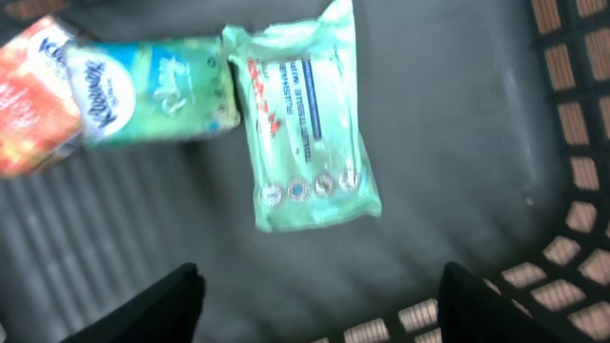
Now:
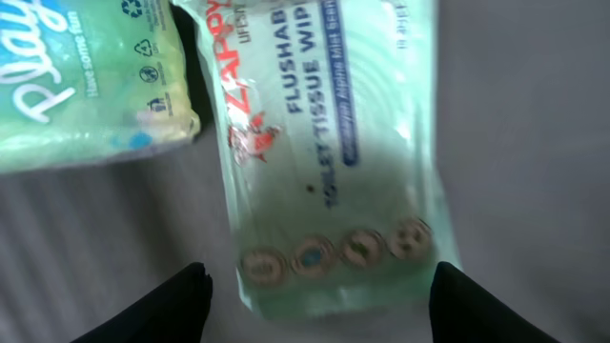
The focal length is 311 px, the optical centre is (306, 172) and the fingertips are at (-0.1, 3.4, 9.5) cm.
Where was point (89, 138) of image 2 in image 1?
[191, 124]
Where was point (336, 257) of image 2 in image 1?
[310, 190]
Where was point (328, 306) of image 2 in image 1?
[306, 220]
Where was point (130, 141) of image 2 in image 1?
[209, 126]
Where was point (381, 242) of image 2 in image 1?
[334, 181]
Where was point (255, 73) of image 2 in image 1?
[272, 95]
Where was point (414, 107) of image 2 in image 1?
[348, 111]
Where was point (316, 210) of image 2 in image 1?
[300, 164]
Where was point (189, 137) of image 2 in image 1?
[234, 125]
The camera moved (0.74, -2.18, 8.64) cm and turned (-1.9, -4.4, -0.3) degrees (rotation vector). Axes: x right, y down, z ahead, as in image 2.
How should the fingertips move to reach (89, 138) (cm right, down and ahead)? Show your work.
Match in image 1: (191, 124)
Lens distortion: small
Corrected for the turn = (191, 124) rotated by (1.9, 4.4, 0.3) degrees = (217, 114)
Shift in x = 217 - 89 = 128 px
Pixels from centre = 217 - 306 = -89 px
Depth = (focal length * move right - pixels from centre * move ahead) / shift = (311 * 0.74 - (-89) * 8.64) / 128 = (230.14 - (-768.96)) / 128 = 999.1 / 128 = 7.8 cm
Right of the camera = (x - centre x) * depth / focal length = (89 - 306) * 7.8 / 311 = -5.4 cm
Down from the camera = (y - centre y) * depth / focal length = (138 - 172) * 7.8 / 311 = -0.9 cm
From the fingertips = (right, down, depth) - fingertips = (-5.4, -0.9, 7.8) - (-0.1, 3.4, 9.5) = (-5.3, -4.3, -1.7) cm
Between the fingers? no
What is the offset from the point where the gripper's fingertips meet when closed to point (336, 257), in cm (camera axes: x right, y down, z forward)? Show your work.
Match in image 1: (310, 190)
Lens distortion: small
Corrected for the turn = (310, 190) rotated by (1.9, 4.4, 0.3) degrees = (334, 180)
Shift in y = 180 - 257 = -77 px
Pixels from centre = 180 - 172 = 8 px
Depth = (focal length * move down - pixels from centre * move ahead) / shift = (311 * (-2.18) - 8 * 8.64) / (-77) = (-677.98 - 69.12) / (-77) = -747.1 / (-77) = 9.7 cm
Right of the camera = (x - centre x) * depth / focal length = (336 - 306) * 9.7 / 311 = 0.9 cm
Down from the camera = (y - centre y) * depth / focal length = (257 - 172) * 9.7 / 311 = 2.7 cm
From the fingertips = (right, down, depth) - fingertips = (0.9, 2.7, 9.7) - (-0.1, 3.4, 9.5) = (1.0, -0.7, 0.2) cm
Between the fingers? yes
